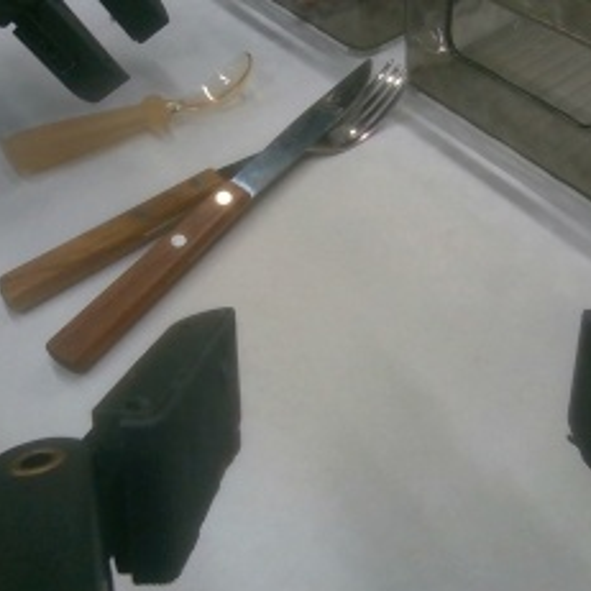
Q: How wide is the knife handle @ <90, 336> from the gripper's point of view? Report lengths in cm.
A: Approximately 1.6 cm
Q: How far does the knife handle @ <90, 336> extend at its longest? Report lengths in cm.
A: Approximately 9.6 cm
